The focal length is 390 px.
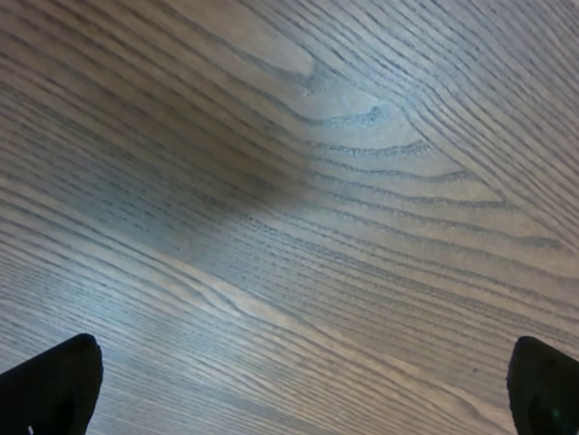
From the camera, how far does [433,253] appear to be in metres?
0.230

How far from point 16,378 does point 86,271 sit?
5.91 inches

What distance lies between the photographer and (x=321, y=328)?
241 millimetres

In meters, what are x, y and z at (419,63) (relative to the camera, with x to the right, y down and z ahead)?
(0.063, -0.075, 0.189)

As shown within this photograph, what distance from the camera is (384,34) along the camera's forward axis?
18.2cm

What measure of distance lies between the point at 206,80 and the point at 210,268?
0.098m

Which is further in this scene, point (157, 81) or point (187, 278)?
point (187, 278)

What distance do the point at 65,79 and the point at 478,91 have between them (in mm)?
197

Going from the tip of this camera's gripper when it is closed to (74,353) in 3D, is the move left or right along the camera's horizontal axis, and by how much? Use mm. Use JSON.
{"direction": "left", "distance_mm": 48}

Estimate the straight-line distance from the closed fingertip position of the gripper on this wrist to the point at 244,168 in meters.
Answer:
0.122

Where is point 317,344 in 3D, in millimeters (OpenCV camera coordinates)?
(18, 80, 245)

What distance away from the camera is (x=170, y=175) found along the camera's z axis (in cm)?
19.6

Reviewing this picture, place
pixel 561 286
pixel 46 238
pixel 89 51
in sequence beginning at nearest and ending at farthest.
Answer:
pixel 89 51 < pixel 46 238 < pixel 561 286

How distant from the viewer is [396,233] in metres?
0.222

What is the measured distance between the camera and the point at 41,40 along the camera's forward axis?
169mm

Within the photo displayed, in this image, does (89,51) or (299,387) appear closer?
(89,51)

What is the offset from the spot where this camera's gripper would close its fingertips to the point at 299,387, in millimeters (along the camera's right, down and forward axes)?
(5, 77, 161)

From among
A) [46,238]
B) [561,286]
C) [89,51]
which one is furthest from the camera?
[561,286]

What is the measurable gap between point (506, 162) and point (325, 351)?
0.155 metres

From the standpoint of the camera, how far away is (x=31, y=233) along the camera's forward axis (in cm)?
19.9

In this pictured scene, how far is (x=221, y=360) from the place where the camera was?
0.241m

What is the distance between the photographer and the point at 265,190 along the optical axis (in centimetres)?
20.4

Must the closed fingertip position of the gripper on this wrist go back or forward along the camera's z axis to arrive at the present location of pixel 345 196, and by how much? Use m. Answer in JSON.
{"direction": "forward", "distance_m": 0.115}

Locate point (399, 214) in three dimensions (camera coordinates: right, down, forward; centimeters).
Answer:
(6.2, -0.2, 21.8)

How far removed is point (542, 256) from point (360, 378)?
0.460 ft

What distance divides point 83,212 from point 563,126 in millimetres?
258

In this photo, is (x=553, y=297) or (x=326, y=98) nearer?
(x=326, y=98)
